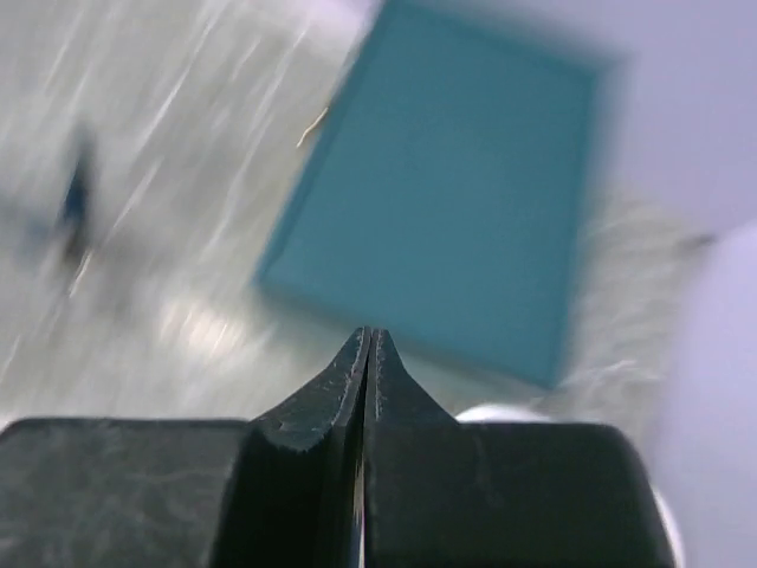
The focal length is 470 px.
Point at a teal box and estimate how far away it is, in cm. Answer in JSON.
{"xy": [429, 224], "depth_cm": 36.1}
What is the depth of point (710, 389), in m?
0.49
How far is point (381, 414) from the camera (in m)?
0.08
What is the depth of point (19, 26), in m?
0.53
